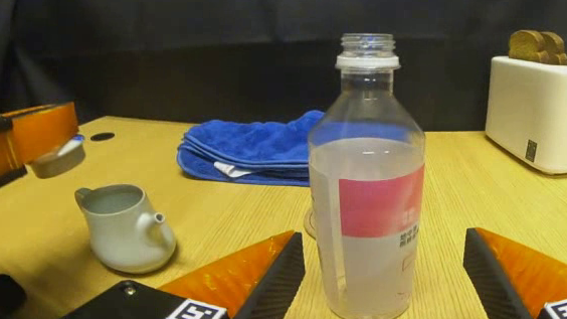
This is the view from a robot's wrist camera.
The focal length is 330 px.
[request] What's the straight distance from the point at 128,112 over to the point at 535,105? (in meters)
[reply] approximately 0.862 meters
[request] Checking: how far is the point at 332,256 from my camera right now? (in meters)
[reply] approximately 0.174 meters
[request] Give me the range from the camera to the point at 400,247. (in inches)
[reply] approximately 6.2 inches
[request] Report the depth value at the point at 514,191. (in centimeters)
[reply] approximately 31.4 centimeters
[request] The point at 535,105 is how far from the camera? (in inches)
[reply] approximately 12.8 inches
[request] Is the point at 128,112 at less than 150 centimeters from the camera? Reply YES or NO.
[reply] YES
